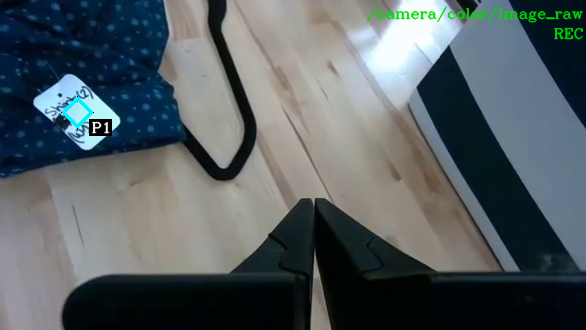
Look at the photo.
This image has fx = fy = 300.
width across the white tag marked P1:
4 centimetres
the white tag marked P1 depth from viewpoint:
22 centimetres
